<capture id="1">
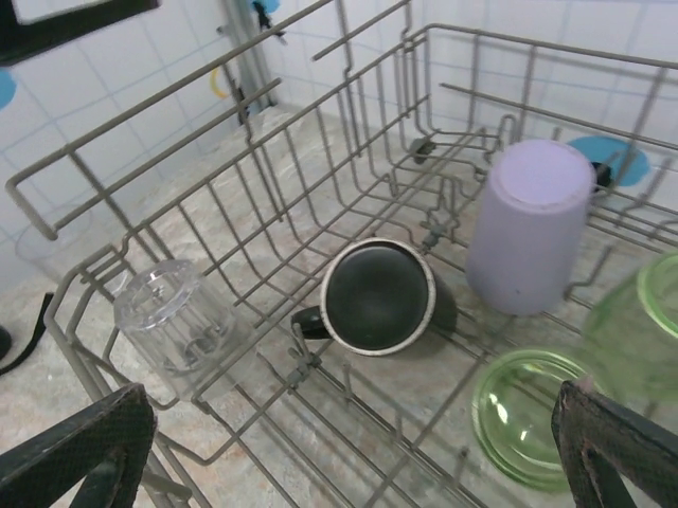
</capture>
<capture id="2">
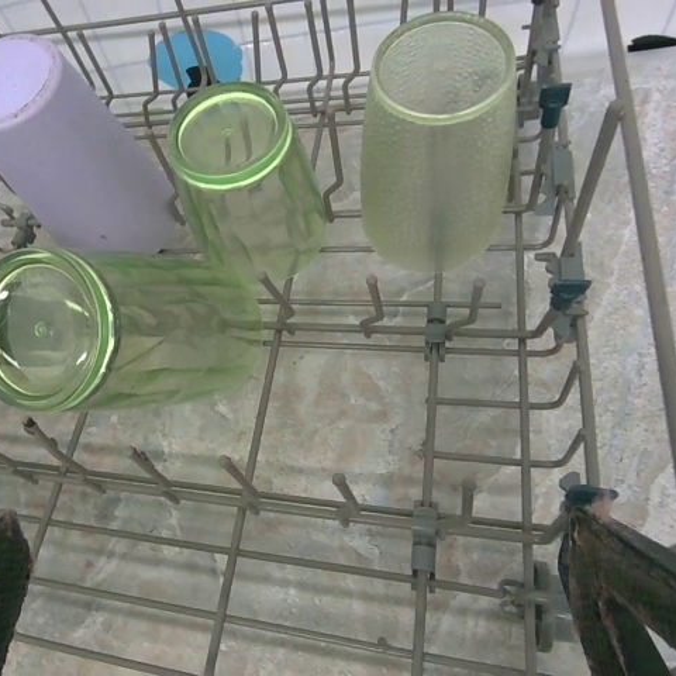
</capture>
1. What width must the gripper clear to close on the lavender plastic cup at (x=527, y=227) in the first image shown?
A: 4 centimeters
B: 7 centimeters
B
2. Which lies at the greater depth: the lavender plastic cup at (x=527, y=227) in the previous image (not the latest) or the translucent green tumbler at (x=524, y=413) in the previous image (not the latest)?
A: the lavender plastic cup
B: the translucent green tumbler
A
